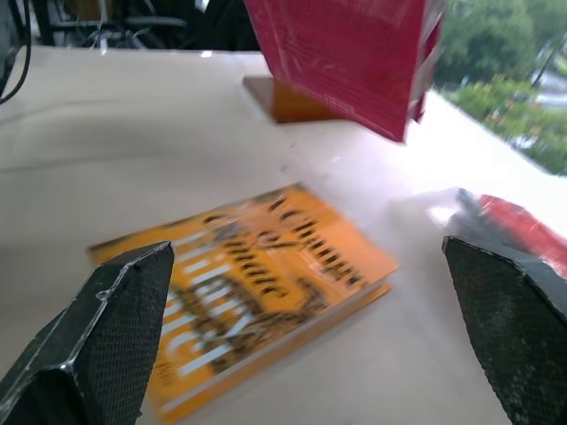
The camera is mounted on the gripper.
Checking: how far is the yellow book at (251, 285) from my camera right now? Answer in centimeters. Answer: About 26.7cm from the camera.
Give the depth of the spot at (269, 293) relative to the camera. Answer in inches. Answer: 10.4in from the camera.
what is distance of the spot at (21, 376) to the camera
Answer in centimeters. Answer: It's 5.3cm away.
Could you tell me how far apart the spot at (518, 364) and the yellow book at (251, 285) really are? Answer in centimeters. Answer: Best guess: 20.8cm.
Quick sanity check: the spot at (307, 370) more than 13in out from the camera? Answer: no
